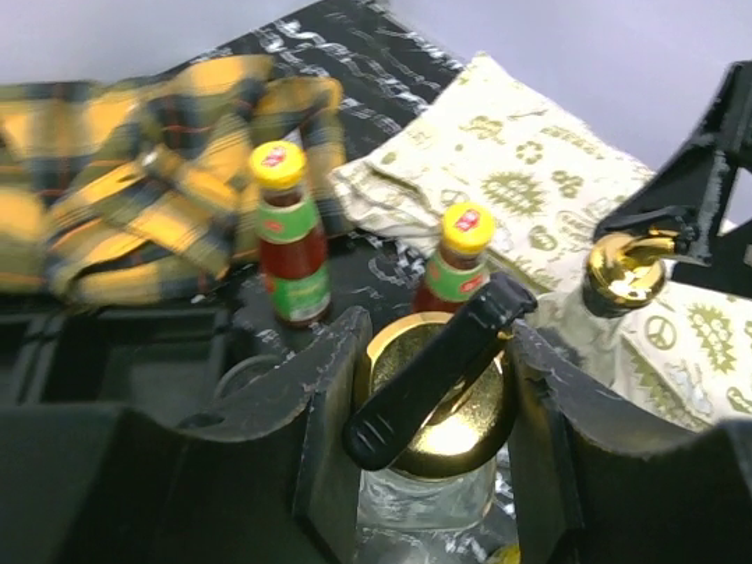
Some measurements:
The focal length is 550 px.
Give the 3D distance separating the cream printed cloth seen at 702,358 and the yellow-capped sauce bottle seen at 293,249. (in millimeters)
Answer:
367
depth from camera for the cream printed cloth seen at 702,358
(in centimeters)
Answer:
48.8
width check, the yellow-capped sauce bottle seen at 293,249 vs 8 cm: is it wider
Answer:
nope
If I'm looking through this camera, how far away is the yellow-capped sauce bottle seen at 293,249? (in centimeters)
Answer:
39.0
